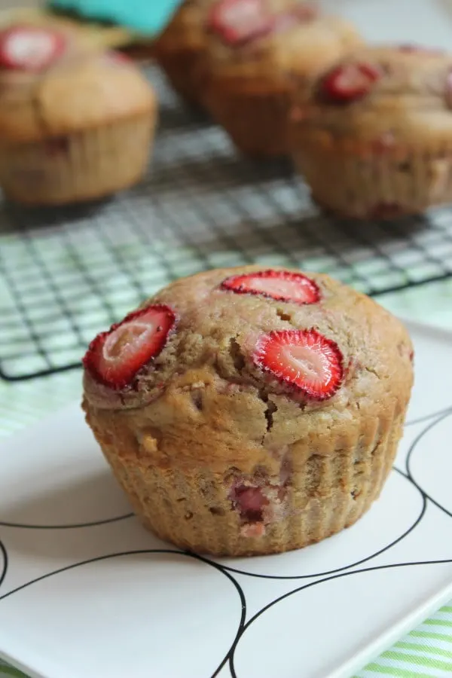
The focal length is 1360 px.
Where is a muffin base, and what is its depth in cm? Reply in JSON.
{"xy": [297, 508], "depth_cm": 30.0}
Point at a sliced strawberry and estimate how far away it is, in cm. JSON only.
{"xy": [275, 285], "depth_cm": 31.5}
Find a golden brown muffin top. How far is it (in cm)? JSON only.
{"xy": [246, 342], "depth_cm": 29.6}
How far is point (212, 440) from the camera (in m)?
0.288
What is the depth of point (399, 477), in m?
0.319
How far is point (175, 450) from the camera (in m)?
0.292
